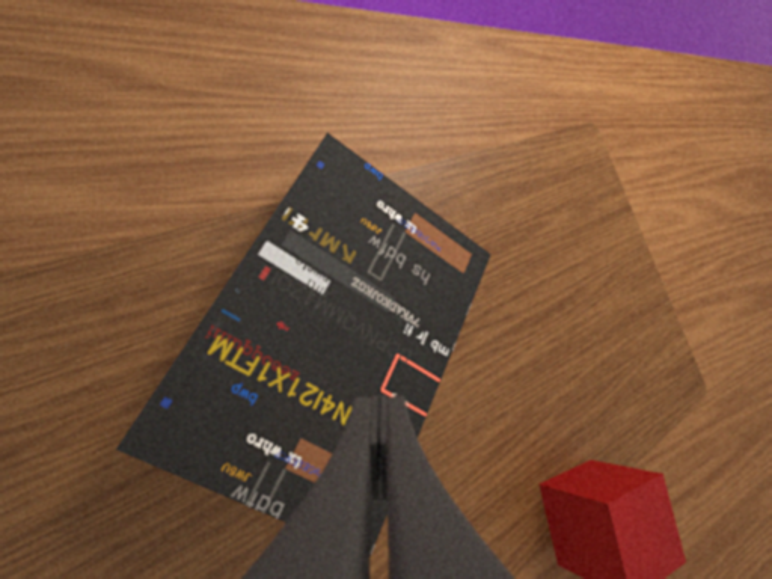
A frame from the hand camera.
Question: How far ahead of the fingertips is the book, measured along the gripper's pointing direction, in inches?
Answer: 3.3in or so.

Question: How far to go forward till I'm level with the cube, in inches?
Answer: About 3.3in along the axis.

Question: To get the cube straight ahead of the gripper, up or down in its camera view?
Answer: Down in the wrist-cam view.

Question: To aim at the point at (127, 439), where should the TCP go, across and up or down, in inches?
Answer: 3.8in left and 1.2in down, roughly.

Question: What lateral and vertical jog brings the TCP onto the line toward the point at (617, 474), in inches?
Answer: Approximately 5.8in right and 4.6in down.

